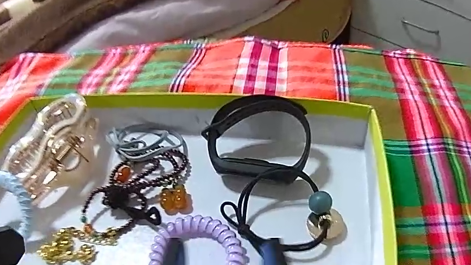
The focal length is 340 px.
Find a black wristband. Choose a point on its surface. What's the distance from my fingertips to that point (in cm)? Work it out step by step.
Where the fingertips would meet: at (224, 257), depth ~ 12.9 cm
Black wristband: at (249, 105), depth ~ 20.2 cm
Forward = object depth - fingertip depth = 20.2 - 12.9 = 7.3 cm
Right of the fingertips ~ 1.6 cm
Down from the fingertips ~ -7.3 cm
Total distance = sqrt(forward**2 + right**2 + down**2) = sqrt(7.3**2 + 1.6**2 + (-7.3)**2) = 10.4 cm
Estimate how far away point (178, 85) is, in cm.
26.8
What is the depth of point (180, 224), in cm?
18.2
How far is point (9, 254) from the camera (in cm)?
12.2
